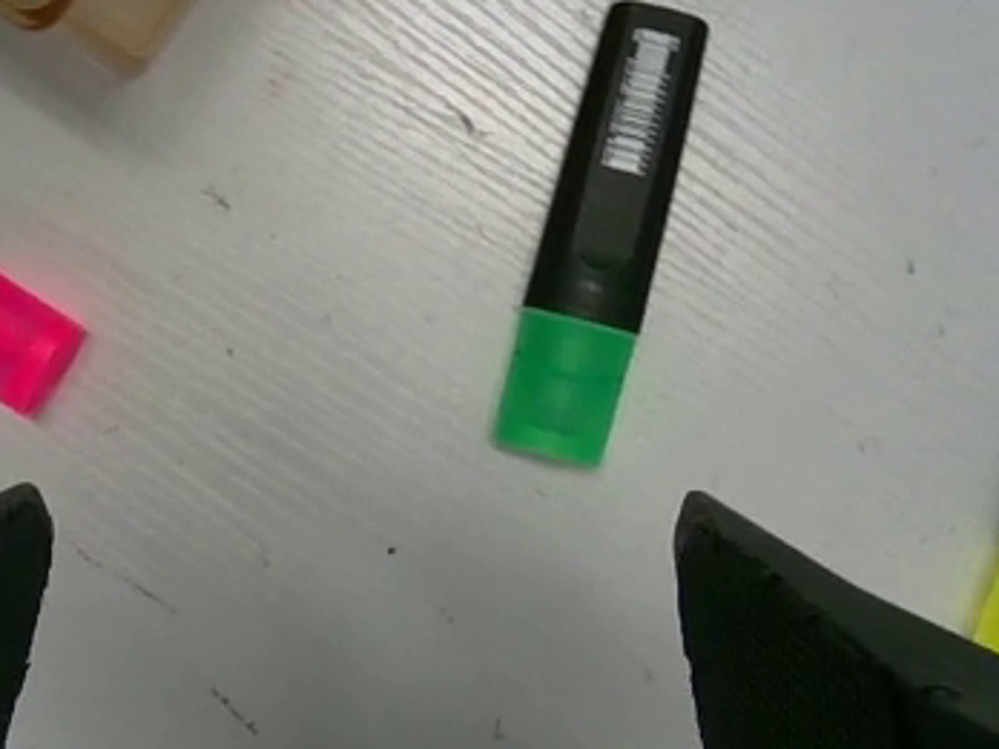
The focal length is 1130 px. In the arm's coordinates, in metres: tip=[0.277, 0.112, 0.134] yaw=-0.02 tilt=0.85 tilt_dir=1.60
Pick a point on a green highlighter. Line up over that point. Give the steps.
Green highlighter: at (607, 233)
Where the gripper would land: (406, 441)
Error right in the picture ≈ 0.045 m
Error up in the picture ≈ 0.048 m
Picture right, in the arm's axes = (cos(yaw), sin(yaw)) = (cos(-0.02), sin(-0.02)) = (1.000, -0.020)
Picture up, in the arm's axes = (-sin(yaw), cos(yaw)) = (0.020, 1.000)
Move = error right * picture right + error up * picture up = 0.045 * (1.000, -0.020) + 0.048 * (0.020, 1.000) = (0.046, 0.047) m
New position = tip + move = (0.277, 0.112) + (0.046, 0.047) = (0.323, 0.159) m
Distance to move = sqrt(0.046^2 + 0.047^2) = 0.066 m
Lined up to begin with (within 0.02 m)? 0.066 >= 0.02, so no
